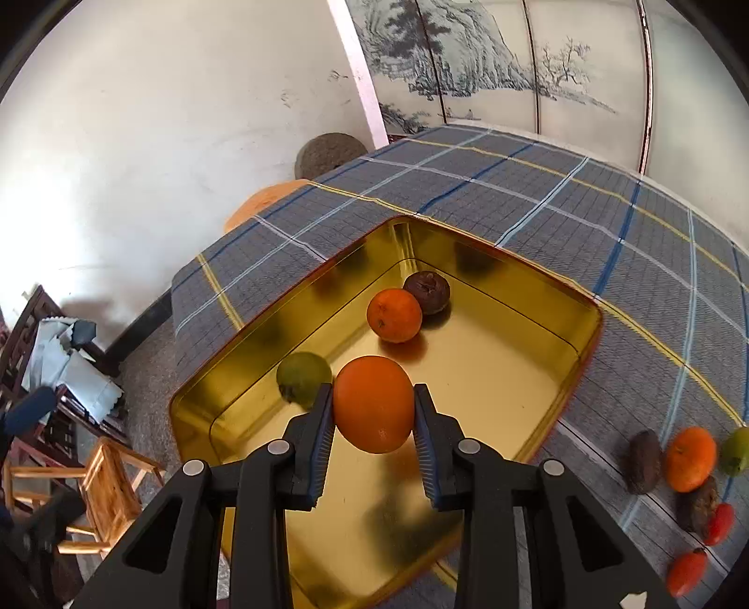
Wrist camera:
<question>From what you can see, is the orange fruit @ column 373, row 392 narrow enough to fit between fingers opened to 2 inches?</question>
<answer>Yes</answer>
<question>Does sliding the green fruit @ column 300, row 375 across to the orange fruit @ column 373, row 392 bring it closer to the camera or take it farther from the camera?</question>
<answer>closer</answer>
